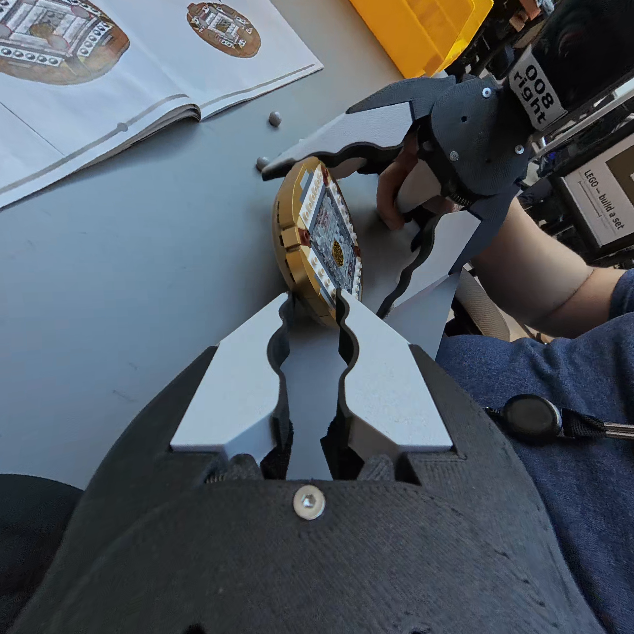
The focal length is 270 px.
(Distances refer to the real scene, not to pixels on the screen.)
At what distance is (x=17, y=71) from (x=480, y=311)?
0.54 metres

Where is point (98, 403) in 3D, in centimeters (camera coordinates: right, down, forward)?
(-9.5, 3.8, 11.6)

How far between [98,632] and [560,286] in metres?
0.44

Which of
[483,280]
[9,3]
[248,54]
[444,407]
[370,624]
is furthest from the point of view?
[483,280]

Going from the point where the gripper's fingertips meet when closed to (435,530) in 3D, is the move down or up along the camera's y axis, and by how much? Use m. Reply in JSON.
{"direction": "down", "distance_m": 0.052}

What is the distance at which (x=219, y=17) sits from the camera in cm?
22.6

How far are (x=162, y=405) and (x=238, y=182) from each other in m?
0.17

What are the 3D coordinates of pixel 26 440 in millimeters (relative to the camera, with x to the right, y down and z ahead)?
(-111, 47, 102)

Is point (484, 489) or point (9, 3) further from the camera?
point (9, 3)

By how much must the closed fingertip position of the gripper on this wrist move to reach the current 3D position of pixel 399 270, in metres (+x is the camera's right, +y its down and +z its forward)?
(0.081, -0.031, 0.109)

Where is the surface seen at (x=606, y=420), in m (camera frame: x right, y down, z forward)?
(0.184, 0.066, 0.169)

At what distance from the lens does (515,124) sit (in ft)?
0.55

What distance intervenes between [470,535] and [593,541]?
0.17 m

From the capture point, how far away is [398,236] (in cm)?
27.8

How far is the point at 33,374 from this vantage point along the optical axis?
10.8cm

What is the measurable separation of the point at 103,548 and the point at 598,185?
0.94 m

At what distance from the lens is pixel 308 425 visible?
6.48 inches

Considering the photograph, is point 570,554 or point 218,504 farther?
point 570,554

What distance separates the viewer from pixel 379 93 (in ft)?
0.55

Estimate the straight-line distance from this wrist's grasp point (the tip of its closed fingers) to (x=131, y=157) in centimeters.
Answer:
13.2

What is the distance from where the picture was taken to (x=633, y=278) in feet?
0.96

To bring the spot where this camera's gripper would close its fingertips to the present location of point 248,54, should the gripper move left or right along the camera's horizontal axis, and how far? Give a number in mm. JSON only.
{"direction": "left", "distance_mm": 59}

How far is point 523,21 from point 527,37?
4.923 ft

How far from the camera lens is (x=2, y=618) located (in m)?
0.08

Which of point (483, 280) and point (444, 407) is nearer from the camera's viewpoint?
point (444, 407)

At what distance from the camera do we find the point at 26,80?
0.13 metres

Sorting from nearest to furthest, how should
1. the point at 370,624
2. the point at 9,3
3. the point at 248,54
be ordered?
the point at 370,624, the point at 9,3, the point at 248,54
